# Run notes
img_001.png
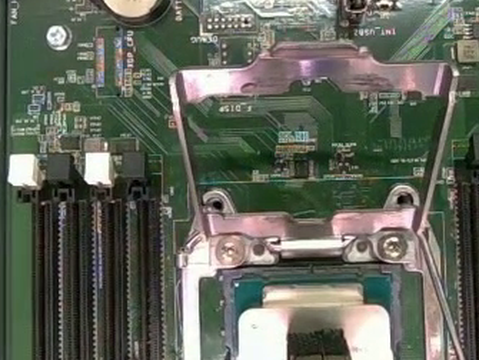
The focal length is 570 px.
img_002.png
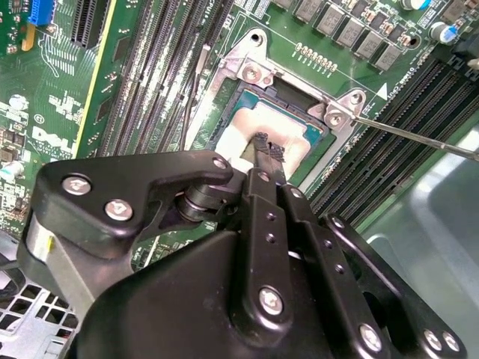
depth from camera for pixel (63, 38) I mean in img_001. Depth: 17.3 cm.
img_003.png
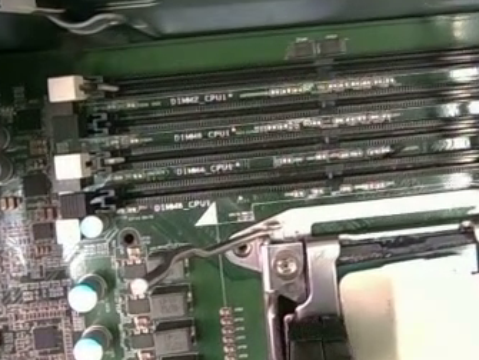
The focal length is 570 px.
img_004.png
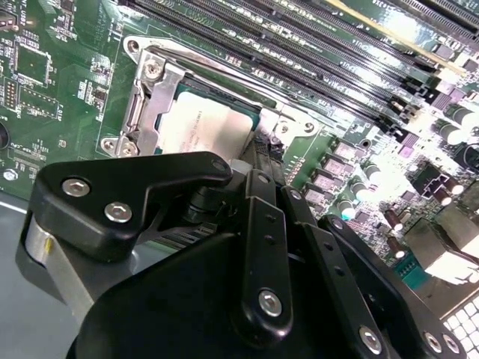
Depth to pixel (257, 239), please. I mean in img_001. That's 16.6 cm.
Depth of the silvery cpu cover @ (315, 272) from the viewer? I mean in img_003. The silvery cpu cover @ (315, 272) sits about 16.2 cm away.
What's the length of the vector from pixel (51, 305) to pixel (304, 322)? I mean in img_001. Somewhere around 7.3 cm.
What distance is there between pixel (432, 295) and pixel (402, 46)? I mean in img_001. Best guess: 7.4 cm.
